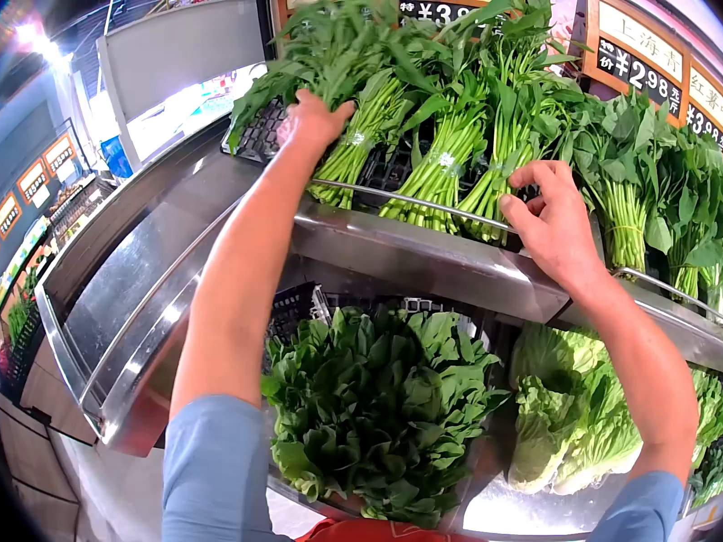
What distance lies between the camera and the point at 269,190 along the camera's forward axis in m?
0.245

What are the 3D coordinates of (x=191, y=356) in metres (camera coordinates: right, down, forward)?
(-0.125, 0.062, 0.169)

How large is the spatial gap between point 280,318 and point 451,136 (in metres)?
0.467

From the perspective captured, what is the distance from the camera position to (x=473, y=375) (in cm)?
41.9

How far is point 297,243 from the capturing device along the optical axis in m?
0.382

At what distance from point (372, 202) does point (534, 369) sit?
0.429 meters

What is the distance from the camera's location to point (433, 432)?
13.87 inches

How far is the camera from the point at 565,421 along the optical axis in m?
0.303

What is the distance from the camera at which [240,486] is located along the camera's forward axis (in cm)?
12.2

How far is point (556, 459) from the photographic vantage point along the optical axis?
305 millimetres

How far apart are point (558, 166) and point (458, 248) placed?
143 mm

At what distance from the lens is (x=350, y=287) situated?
72.4cm

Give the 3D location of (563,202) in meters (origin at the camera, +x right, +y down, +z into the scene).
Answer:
(0.171, -0.059, 0.184)

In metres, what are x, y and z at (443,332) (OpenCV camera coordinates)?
(0.147, 0.110, 0.477)

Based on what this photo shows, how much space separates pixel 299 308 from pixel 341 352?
14.1 centimetres

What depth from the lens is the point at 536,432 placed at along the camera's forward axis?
332 millimetres

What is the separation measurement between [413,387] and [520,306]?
215 mm
